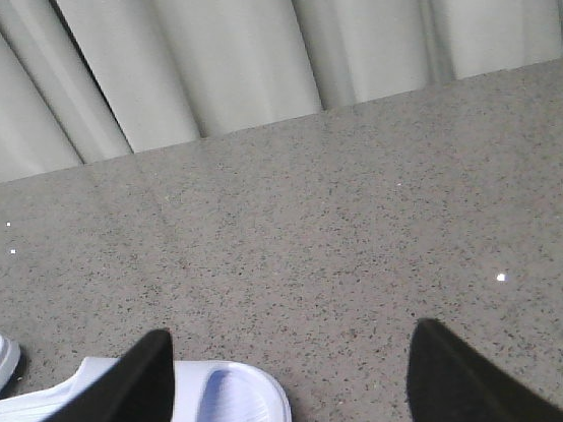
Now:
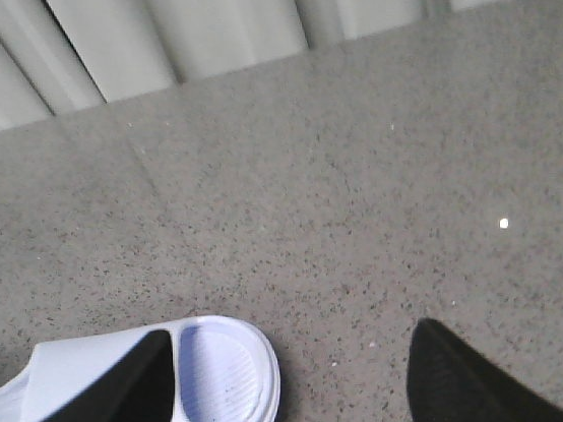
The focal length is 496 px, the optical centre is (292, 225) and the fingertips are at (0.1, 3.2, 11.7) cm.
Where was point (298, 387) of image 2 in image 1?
out of view
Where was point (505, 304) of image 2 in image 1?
[500, 353]
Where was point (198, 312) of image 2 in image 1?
[214, 350]
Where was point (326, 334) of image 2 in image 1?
[334, 374]
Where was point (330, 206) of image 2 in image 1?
[340, 256]
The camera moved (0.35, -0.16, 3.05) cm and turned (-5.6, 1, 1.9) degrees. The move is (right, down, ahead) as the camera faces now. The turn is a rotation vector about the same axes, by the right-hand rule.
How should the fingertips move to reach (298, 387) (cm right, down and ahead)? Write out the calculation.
In image 1: out of view, so can't triangulate
Depth ≈ 27.9 cm
Right of the camera = (x - centre x) × depth / focal length = (298 - 292) × 27.9 / 496 = 0.3 cm
Down from the camera = (y - centre y) × depth / focal length = (387 - 225) × 27.9 / 496 = 9.1 cm
From the fingertips = (right, down, depth) - fingertips = (0.3, 9.1, 27.9) - (0.1, 3.2, 11.7) = (0.2, 5.9, 16.2) cm
Between the fingers? no
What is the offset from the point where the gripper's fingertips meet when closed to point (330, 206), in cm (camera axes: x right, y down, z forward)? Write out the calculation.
In image 1: (340, 256)
Lens distortion: small
Corrected for the turn = (340, 256) rotated by (5.6, -1, -1.9) degrees = (331, 206)
Disparity in x = 331 - 330 = 1 px, too small to triangulate
Depth ≈ 37.8 cm
Right of the camera = (x - centre x) × depth / focal length = (330 - 292) × 37.8 / 496 = 2.9 cm
Down from the camera = (y - centre y) × depth / focal length = (206 - 225) × 37.8 / 496 = -1.4 cm
From the fingertips = (right, down, depth) - fingertips = (2.9, -1.4, 37.8) - (0.1, 3.2, 11.7) = (2.8, -4.6, 26.1) cm
Between the fingers? no
